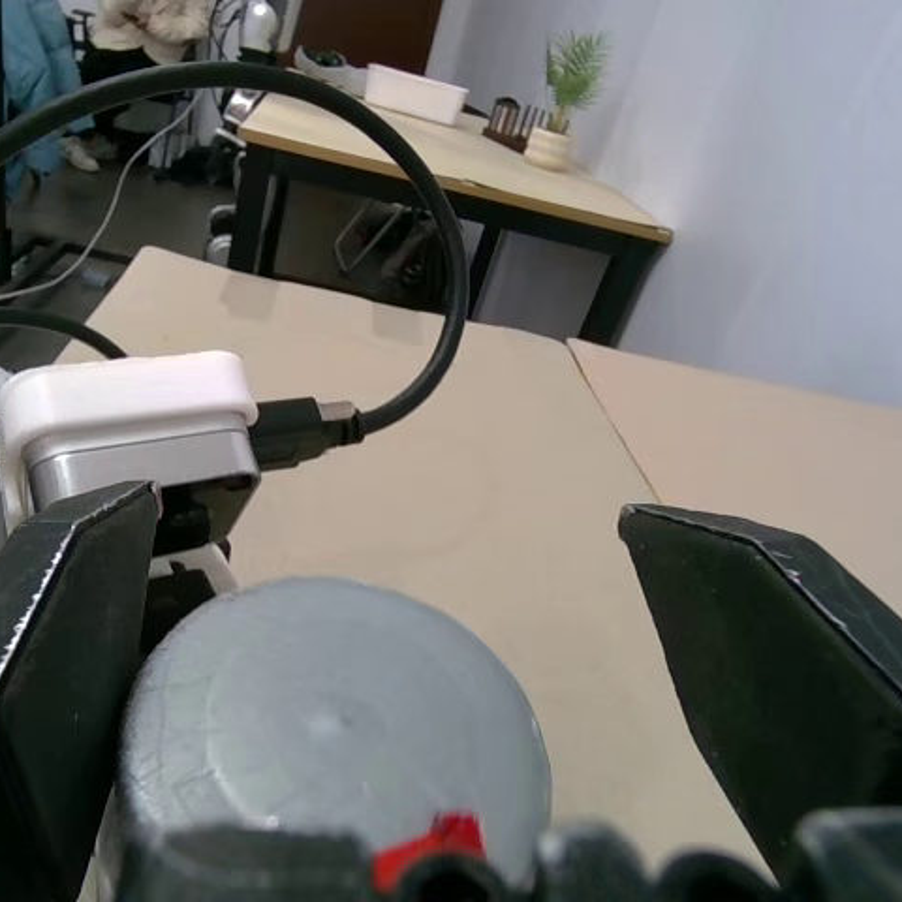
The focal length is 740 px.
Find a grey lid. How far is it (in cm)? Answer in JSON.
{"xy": [333, 724], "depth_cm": 7.6}
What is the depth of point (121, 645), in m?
0.075
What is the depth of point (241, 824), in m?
0.064
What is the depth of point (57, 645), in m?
0.064
